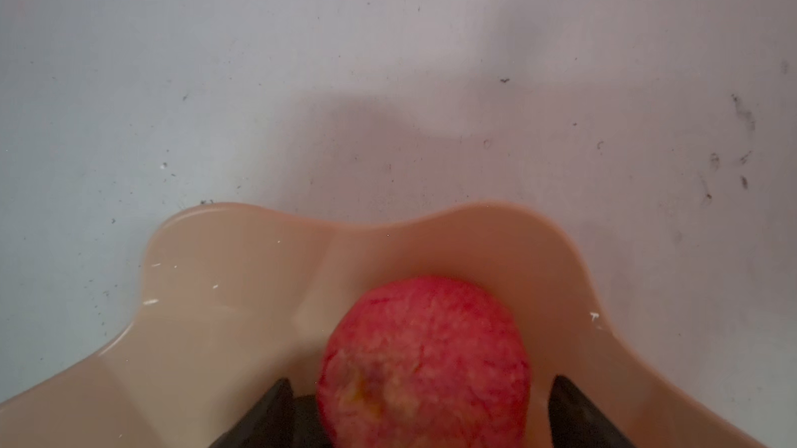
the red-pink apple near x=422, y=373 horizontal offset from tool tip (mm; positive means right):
2
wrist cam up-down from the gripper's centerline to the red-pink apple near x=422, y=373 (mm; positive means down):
-22
